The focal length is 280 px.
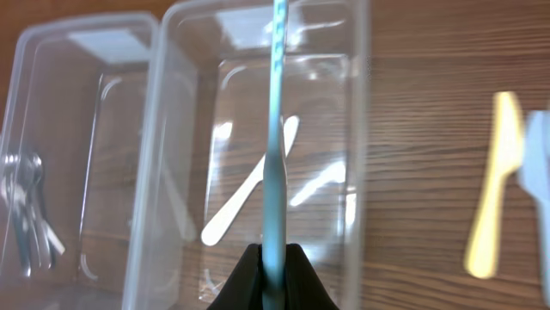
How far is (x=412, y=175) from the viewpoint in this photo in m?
0.280

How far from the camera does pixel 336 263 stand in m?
0.288

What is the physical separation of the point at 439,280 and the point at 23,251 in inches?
19.25

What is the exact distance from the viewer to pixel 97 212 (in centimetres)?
37.7

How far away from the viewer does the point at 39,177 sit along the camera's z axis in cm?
32.7

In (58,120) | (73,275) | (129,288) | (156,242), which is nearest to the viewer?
(129,288)

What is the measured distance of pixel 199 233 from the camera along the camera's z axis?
0.332m

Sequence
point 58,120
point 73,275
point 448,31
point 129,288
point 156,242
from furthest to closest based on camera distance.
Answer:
point 73,275 → point 58,120 → point 448,31 → point 156,242 → point 129,288

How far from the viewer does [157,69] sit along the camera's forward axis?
0.257m

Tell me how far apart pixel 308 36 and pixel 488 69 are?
0.182 metres

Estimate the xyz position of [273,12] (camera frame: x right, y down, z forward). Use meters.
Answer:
(0.001, -0.130, 0.255)

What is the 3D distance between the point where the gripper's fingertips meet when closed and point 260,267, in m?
0.017

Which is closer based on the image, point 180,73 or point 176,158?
point 180,73

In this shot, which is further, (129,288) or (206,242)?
(206,242)

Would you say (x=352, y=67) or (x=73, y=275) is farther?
(x=73, y=275)

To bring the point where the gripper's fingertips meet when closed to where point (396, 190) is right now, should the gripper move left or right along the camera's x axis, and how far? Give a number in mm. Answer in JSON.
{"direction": "right", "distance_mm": 126}

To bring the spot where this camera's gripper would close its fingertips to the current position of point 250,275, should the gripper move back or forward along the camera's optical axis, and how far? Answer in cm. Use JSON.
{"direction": "back", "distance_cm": 2.5}

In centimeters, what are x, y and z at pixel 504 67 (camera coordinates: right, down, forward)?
(22.6, -8.4, 27.0)

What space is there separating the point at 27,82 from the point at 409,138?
425 millimetres

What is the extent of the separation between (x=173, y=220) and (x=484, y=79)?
37.3cm

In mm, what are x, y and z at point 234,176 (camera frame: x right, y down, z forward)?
(-45, 26, 330)

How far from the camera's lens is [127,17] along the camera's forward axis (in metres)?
0.272

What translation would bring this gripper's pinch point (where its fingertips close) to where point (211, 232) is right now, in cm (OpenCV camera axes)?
(-7.1, 5.6, 23.1)

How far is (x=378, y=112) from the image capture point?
0.297 m

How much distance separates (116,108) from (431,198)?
0.409 metres

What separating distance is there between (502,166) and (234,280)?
0.296m

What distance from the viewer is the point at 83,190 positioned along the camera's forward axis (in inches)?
15.14
